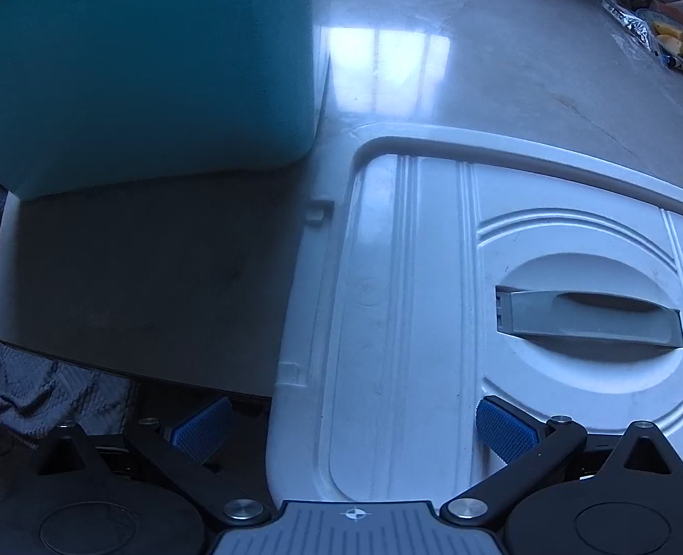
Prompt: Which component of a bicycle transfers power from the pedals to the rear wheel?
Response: The chain.

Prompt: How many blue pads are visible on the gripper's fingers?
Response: Two blue pads.

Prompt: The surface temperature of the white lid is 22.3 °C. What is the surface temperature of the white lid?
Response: 22.3 °C.

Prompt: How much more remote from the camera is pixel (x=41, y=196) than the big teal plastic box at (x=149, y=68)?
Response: By about 76 millimetres.

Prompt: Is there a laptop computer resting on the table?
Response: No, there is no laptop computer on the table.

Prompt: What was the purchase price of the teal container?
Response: The photo cannot tell.

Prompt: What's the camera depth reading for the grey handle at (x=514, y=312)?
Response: Around 146 millimetres.

